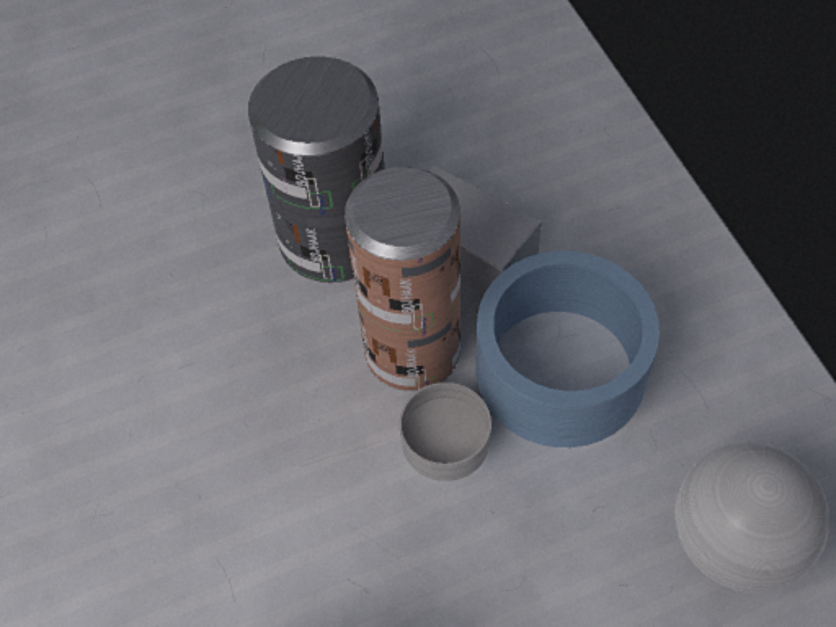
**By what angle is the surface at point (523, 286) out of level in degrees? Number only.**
89

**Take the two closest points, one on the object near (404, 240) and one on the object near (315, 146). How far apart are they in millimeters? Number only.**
31

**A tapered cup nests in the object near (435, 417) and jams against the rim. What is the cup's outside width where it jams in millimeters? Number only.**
45

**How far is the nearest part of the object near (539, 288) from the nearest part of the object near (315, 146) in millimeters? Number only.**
77

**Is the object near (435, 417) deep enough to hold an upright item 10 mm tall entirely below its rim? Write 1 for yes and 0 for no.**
1

